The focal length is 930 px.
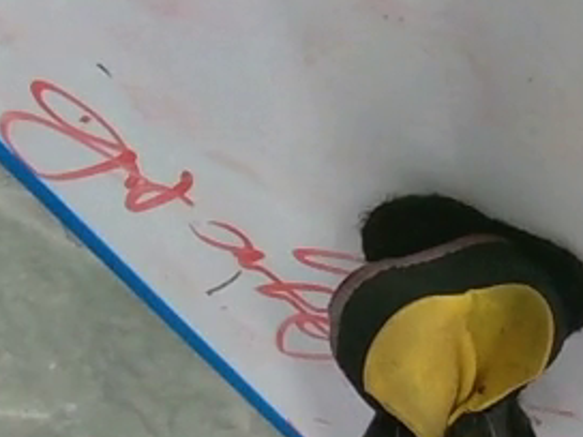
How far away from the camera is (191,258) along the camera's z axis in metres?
0.194

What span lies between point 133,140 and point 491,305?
0.077 meters

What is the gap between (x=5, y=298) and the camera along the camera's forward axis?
8.69 inches

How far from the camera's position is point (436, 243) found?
0.150m

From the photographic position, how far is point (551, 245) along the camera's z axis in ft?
0.450

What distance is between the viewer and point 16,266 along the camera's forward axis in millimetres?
219

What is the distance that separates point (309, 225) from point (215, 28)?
0.133 feet

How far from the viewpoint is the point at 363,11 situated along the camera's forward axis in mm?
125

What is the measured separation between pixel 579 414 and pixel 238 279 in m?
0.073

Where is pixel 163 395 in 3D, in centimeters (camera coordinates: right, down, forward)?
(-3.0, 4.4, 23.6)

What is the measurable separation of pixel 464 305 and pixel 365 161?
0.109 ft

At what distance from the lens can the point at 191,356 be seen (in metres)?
0.234

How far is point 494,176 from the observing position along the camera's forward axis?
0.440 ft

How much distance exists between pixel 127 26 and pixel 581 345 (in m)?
0.088

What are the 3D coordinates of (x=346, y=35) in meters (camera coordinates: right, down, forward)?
(0.008, -0.025, 0.129)

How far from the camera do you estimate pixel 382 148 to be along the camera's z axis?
143mm

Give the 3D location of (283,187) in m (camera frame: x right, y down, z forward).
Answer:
(-0.001, -0.005, 0.162)
